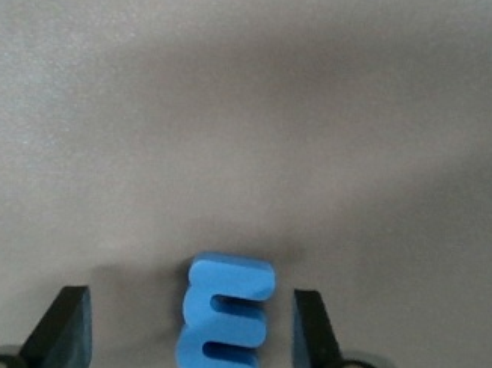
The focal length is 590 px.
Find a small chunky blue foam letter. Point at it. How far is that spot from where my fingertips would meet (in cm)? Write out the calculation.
Where the fingertips would meet: at (189, 334), depth ≈ 16.4 cm
Small chunky blue foam letter: at (224, 329), depth ≈ 16.5 cm
Forward = object depth − fingertip depth = 16.5 − 16.4 = 0.1 cm
Right of the fingertips ≈ 1.0 cm
Down from the fingertips ≈ -0.1 cm
Total distance = √(forward² + right² + down²) = √(0.1² + 1.0² + (-0.1)²) = 1.0 cm
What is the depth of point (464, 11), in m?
0.163
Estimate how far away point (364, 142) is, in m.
0.167
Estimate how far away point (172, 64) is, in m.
0.166
